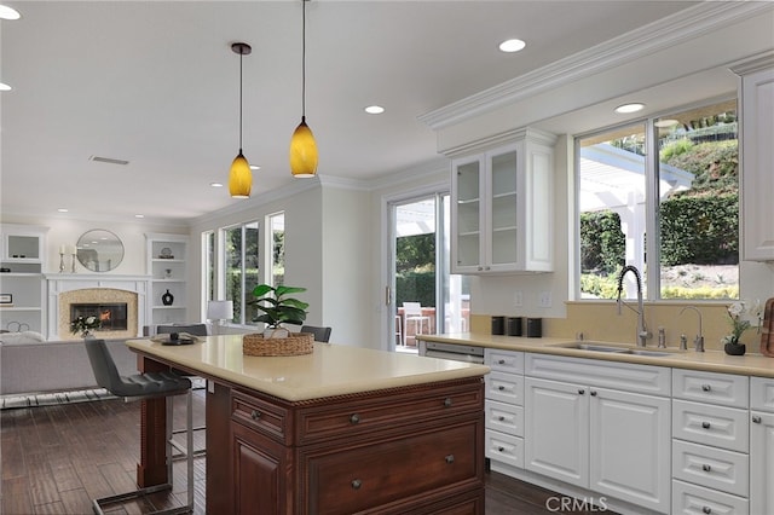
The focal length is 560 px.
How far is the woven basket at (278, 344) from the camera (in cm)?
268.0
